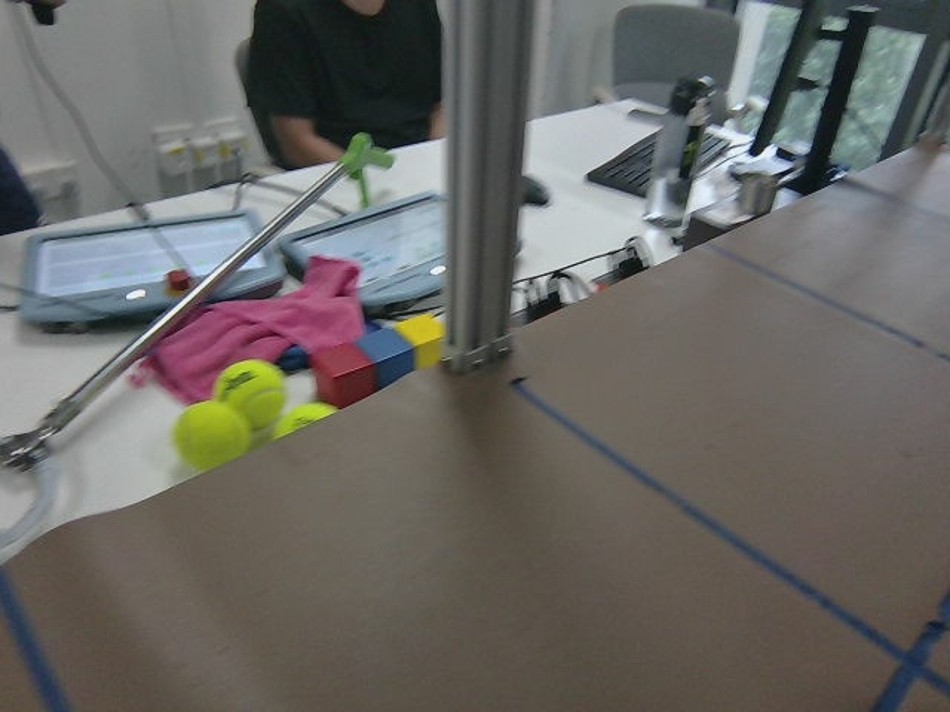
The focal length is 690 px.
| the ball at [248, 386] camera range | 647 mm |
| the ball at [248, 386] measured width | 64 mm |
